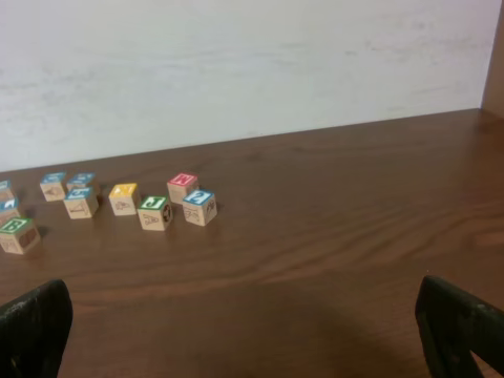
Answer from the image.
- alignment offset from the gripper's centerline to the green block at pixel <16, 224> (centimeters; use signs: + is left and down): 26.2, 13.3
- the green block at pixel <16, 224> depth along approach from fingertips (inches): 10.6
